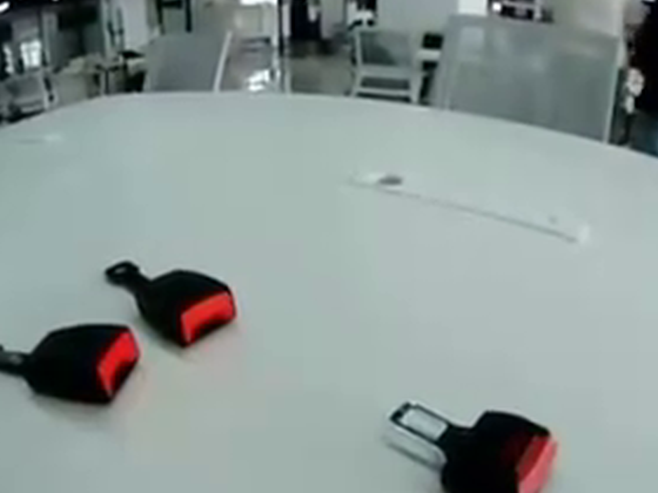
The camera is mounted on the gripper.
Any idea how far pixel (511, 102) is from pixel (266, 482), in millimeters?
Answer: 1086 millimeters.
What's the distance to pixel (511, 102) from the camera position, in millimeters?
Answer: 1088 millimeters.
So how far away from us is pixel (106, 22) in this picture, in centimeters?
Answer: 551.0 centimeters.
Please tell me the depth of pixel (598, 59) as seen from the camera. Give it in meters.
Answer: 0.971 meters.
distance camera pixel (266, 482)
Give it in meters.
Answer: 0.223 meters.
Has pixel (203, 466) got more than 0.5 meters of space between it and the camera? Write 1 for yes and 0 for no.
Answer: 0
